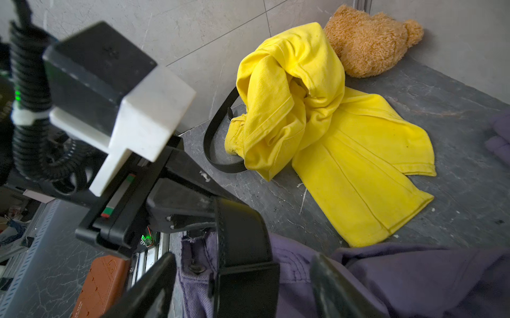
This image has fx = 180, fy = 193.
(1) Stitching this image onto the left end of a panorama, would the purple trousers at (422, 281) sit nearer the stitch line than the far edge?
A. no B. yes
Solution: B
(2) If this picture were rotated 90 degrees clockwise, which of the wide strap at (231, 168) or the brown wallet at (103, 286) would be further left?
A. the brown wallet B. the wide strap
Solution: A
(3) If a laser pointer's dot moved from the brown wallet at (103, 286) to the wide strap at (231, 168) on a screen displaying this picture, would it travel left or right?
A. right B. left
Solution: A
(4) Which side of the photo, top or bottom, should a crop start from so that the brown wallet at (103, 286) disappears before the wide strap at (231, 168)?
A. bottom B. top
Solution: A
